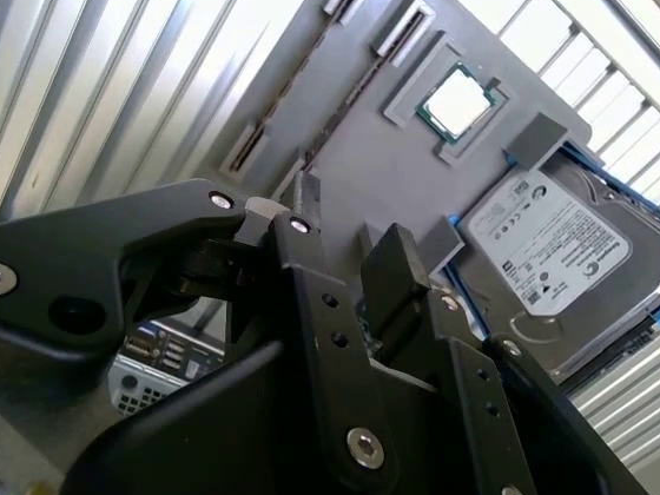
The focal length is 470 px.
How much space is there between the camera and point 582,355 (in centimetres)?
21.7

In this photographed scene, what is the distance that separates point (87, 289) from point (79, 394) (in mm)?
14

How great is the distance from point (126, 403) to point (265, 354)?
0.847 feet

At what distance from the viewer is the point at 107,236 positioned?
78 millimetres

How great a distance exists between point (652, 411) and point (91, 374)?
0.593 meters

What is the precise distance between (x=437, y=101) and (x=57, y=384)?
263mm

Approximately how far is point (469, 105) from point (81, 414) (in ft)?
0.898

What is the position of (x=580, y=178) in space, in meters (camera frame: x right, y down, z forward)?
(0.142, -0.039, 0.261)

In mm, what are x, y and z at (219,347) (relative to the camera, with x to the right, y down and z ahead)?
(-91, 82, 386)

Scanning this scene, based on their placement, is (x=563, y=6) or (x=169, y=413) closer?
(x=169, y=413)

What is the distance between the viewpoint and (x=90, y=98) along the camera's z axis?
0.279 metres

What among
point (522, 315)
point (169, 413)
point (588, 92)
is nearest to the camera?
point (169, 413)

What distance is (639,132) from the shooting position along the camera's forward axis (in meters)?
0.322

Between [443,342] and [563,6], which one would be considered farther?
[563,6]

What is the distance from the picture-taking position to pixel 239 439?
0.063 metres

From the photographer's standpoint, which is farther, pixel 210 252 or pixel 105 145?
pixel 105 145

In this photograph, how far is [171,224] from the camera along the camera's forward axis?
3.48 inches

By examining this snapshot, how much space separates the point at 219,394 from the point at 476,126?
267mm

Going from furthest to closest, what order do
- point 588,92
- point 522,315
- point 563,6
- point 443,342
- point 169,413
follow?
point 588,92, point 563,6, point 522,315, point 443,342, point 169,413

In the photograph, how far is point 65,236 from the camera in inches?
2.90

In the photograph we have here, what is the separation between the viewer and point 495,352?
0.114 m

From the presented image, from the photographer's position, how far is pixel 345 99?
280 mm

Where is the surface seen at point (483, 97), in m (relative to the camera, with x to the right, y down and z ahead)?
(0.093, -0.091, 0.280)
